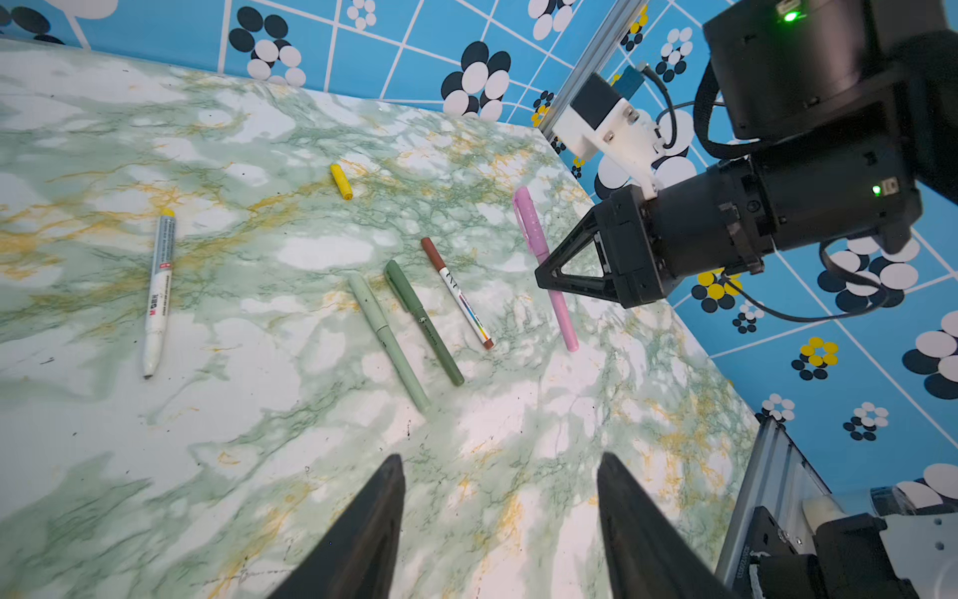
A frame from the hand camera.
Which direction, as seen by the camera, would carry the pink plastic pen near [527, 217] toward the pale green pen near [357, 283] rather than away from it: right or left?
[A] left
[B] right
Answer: A
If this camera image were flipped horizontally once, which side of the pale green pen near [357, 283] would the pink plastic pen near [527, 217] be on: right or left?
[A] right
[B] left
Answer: B
